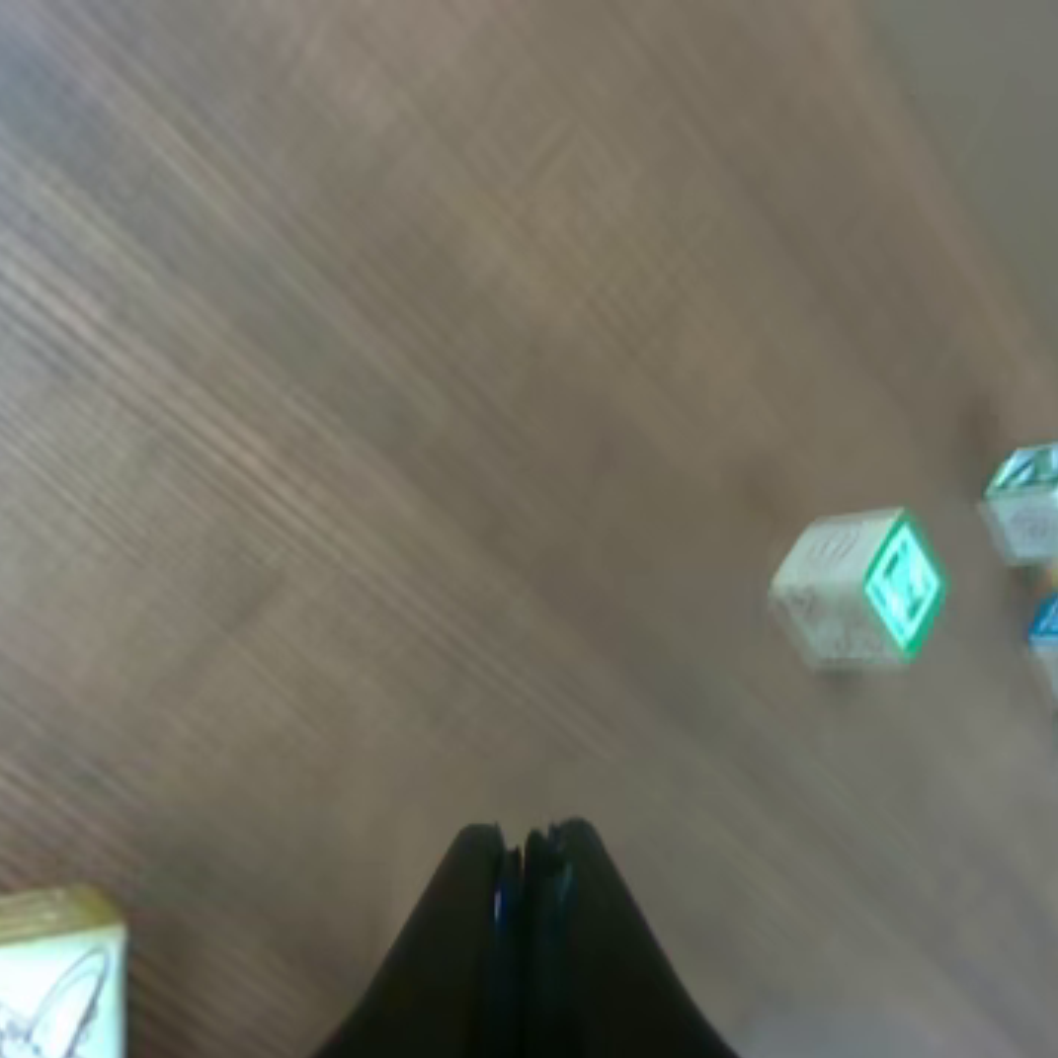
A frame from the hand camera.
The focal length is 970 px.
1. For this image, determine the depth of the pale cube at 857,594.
About 25 centimetres.
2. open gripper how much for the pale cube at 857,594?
Best guess: 5 centimetres.
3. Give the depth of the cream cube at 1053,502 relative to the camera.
Roughly 33 centimetres from the viewpoint.
